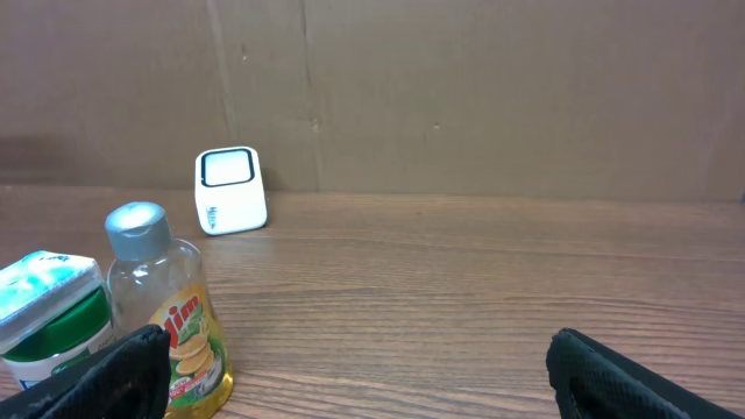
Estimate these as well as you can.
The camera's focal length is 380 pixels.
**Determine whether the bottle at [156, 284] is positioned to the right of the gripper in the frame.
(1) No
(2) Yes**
1

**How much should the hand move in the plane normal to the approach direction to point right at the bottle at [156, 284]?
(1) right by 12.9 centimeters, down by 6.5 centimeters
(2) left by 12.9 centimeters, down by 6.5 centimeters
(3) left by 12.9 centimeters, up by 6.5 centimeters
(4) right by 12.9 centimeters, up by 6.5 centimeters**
2

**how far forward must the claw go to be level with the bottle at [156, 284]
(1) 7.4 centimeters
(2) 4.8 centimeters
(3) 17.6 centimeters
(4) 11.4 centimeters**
4

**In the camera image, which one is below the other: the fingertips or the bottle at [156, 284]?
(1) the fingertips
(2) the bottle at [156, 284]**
1

